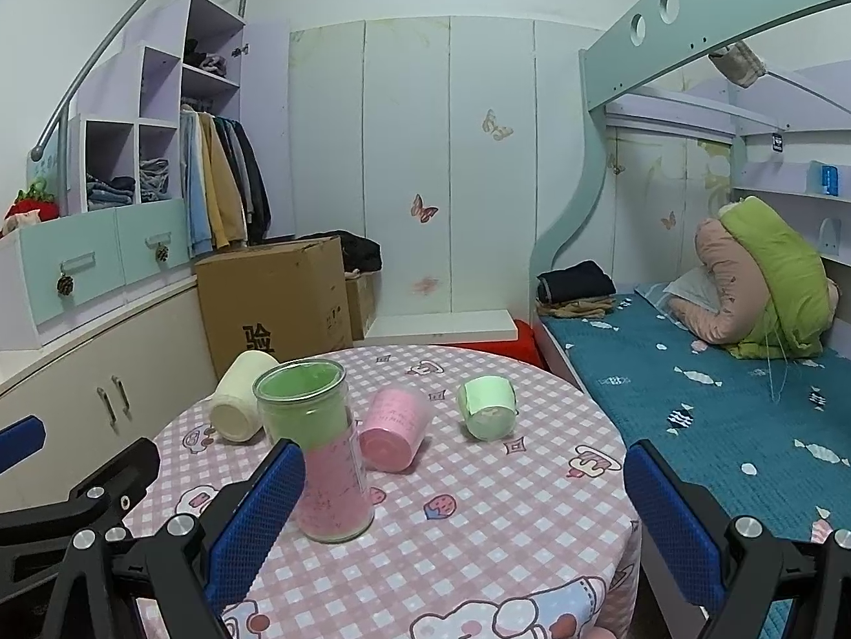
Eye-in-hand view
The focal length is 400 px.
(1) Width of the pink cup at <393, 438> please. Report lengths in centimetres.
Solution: 5.8 centimetres.
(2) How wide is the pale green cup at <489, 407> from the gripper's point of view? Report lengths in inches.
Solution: 2.2 inches.
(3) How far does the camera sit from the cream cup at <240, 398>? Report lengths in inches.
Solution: 15.0 inches.
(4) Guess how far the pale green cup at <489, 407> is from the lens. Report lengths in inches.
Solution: 15.1 inches.
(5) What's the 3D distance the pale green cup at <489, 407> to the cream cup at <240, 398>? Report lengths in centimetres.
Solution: 26.6 centimetres.
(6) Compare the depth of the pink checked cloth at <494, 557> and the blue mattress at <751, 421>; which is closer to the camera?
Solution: The pink checked cloth.
